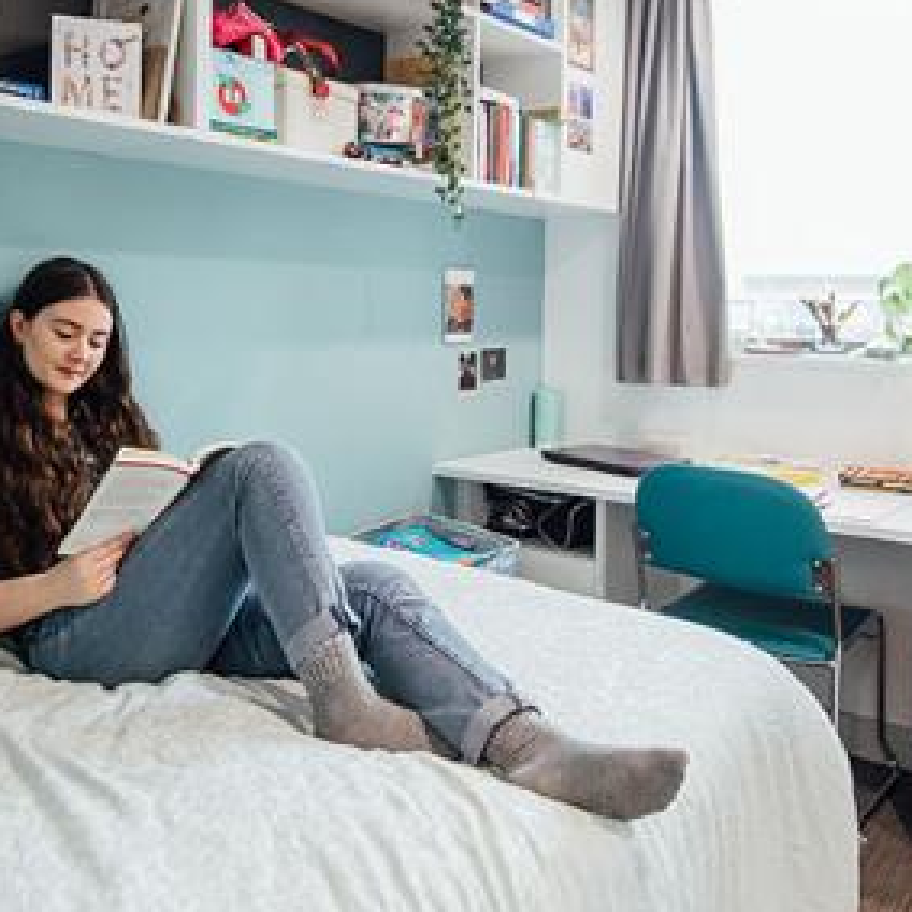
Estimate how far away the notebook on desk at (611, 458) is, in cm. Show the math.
Edge pixels: (540, 450), (680, 460)
True size ≈ 39.5 cm
Size in pixels = √((680 − 540)² + (460 − 450)²) = 140 px
Focal length ≈ 1010 px
Depth = focal length × true size / size in pixels = 1010 × 39.5 / 140 = 285.0 cm
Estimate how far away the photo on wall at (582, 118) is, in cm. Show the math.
Edge pixels: (581, 75), (579, 152)
True size ≈ 22.7 cm
Size in pixels = √((581 − 579)² + (152 − 75)²) = 77 px
Depth = focal length × true size / size in pixels = 1010 × 22.7 / 77 = 297.8 cm
